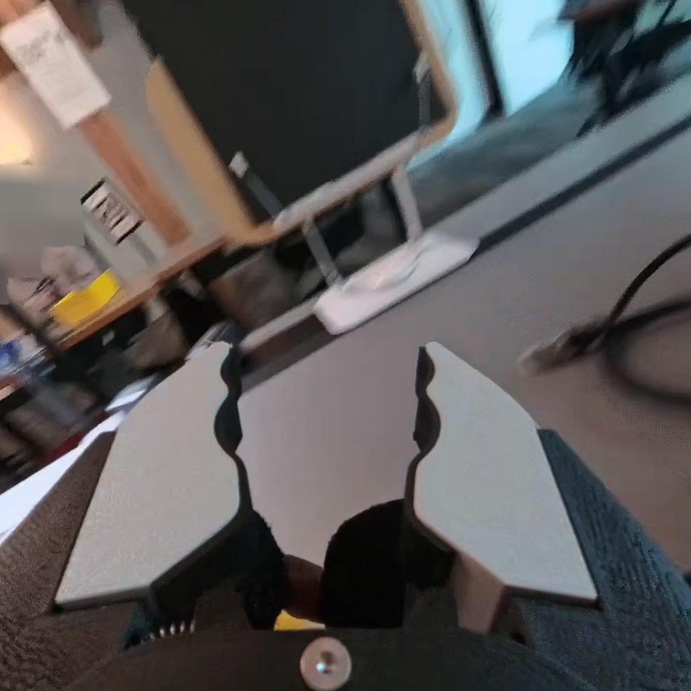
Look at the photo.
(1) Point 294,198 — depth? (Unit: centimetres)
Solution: around 54.2 cm
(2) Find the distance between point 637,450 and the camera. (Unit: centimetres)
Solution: around 25.9 cm
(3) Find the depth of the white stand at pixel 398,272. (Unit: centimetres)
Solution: around 63.6 cm
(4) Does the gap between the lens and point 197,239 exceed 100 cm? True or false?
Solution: true
